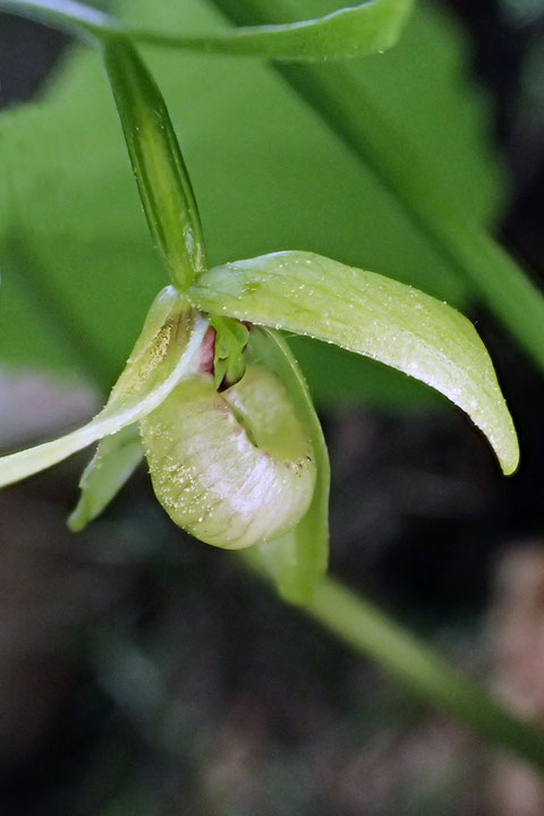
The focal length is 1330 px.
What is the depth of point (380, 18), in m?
0.10
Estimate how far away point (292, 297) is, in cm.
10.6
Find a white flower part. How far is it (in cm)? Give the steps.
Pixel: (231, 459)
Edge pixels: (177, 387), (283, 532)
Apparent size = sqrt((283 - 177)^2 + (532 - 387)^2) = 180 px
Physical size ≈ 1.6 cm
Distance from the camera = focal length * physical size / apparent size = 1330 * 1.6 / 180 = 11.8 cm
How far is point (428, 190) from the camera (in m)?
0.11
